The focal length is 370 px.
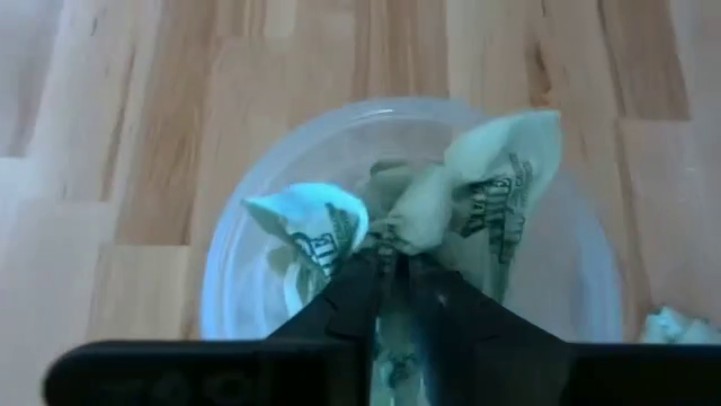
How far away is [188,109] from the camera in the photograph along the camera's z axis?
196 mm

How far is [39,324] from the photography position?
0.558 ft

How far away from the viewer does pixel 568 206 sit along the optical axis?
186mm

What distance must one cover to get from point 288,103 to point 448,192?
0.127m

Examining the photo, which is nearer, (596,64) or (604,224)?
(604,224)

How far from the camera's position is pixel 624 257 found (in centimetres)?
18.1

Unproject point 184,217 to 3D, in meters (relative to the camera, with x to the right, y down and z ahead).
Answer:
(-0.090, 0.005, 0.183)

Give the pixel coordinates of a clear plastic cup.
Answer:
[225,281]

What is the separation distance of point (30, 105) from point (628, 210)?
0.321 m

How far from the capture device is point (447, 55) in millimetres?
205

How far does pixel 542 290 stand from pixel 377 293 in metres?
0.125

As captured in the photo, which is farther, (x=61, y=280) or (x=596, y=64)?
(x=596, y=64)

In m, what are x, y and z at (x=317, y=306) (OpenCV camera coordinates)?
(-0.009, 0.019, 0.070)

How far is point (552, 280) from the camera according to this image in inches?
7.00

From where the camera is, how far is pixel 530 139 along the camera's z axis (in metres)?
0.101

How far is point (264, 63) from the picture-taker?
0.203 meters

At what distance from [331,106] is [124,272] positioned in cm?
13.3
